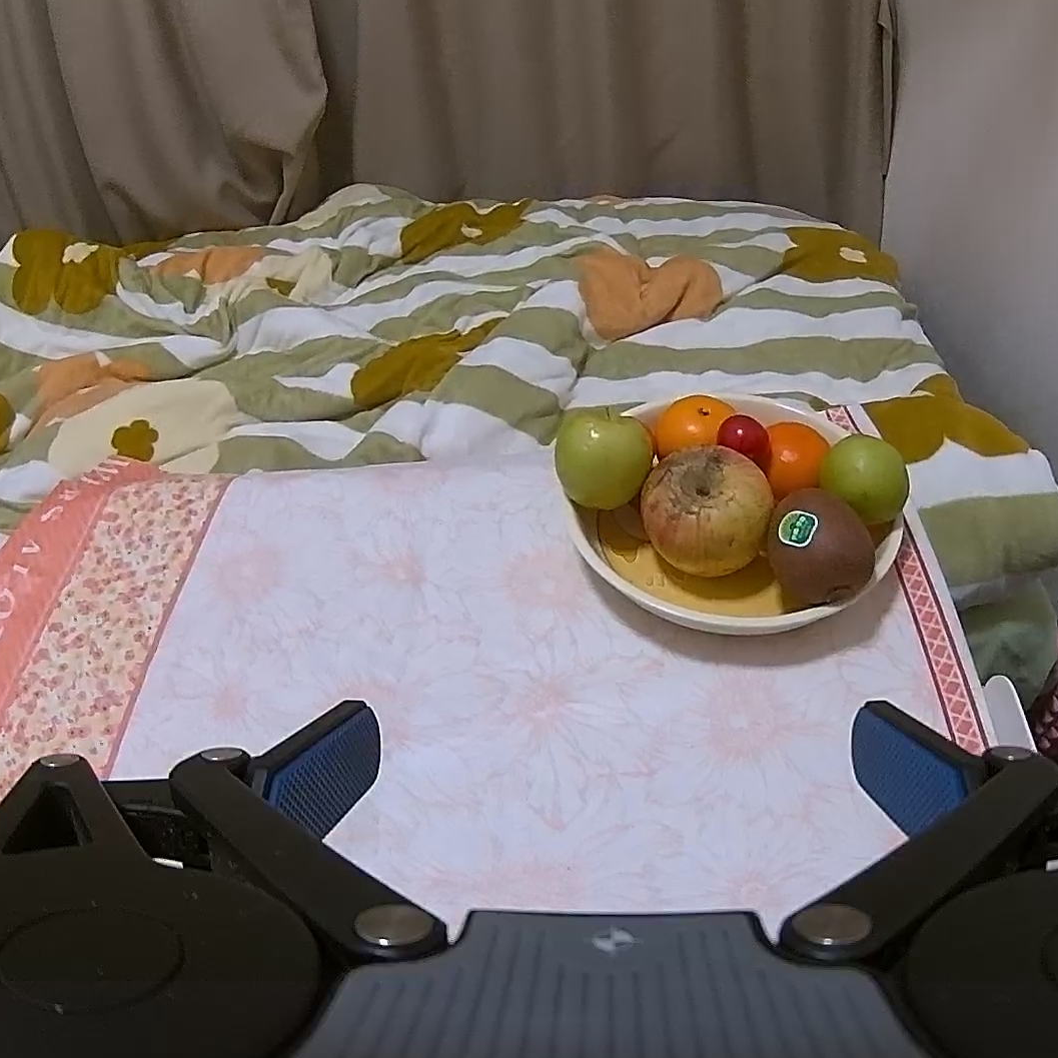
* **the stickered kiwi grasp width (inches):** 2.1
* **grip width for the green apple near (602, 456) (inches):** 2.2
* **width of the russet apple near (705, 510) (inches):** 2.7
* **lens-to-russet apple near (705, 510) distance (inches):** 15.1
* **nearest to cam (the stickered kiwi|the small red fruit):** stickered kiwi
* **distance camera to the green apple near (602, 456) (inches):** 16.0
